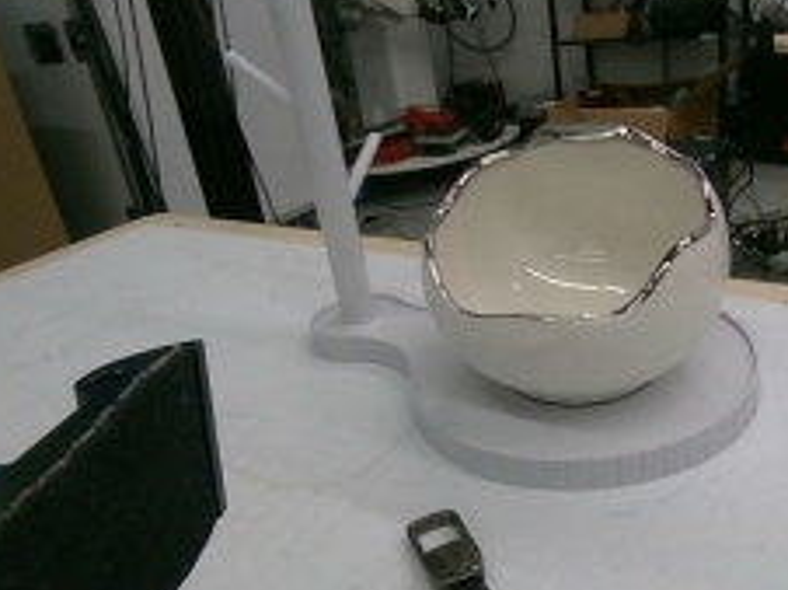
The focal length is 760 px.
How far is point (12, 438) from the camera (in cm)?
39.5
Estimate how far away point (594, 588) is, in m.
0.262
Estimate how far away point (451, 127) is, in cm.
328.9
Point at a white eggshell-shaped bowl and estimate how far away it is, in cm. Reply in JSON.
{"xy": [573, 242], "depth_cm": 38.5}
